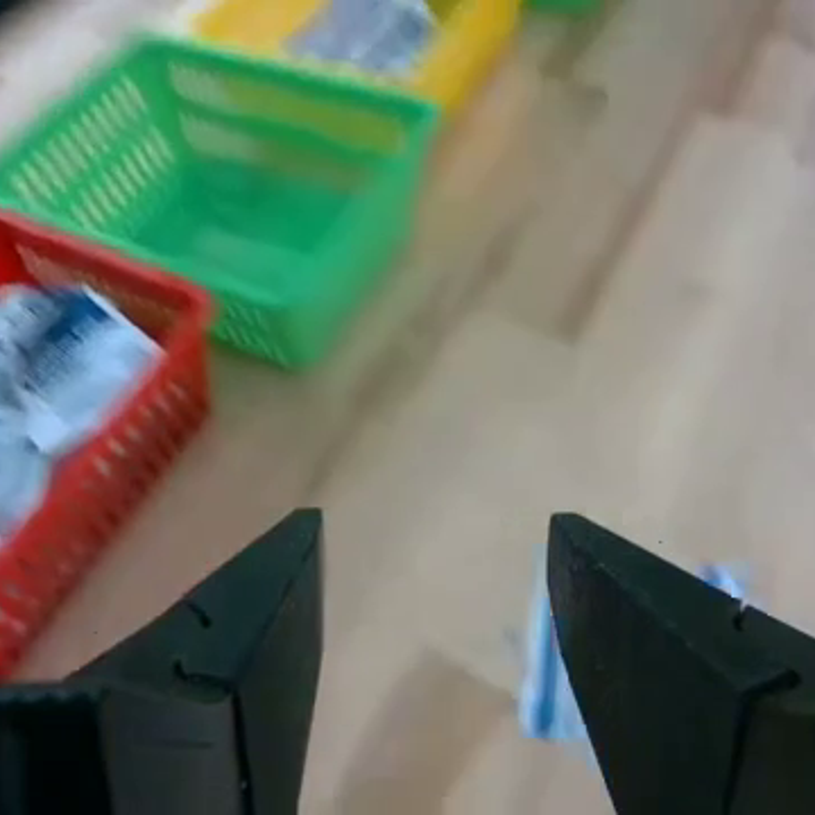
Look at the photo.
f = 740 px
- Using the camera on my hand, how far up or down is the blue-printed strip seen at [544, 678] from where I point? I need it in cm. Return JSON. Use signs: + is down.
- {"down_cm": 9.0}
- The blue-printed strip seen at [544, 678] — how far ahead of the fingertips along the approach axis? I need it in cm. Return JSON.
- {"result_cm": 7.8}
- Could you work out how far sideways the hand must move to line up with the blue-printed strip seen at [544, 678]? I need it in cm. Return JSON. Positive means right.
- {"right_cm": 3.9}
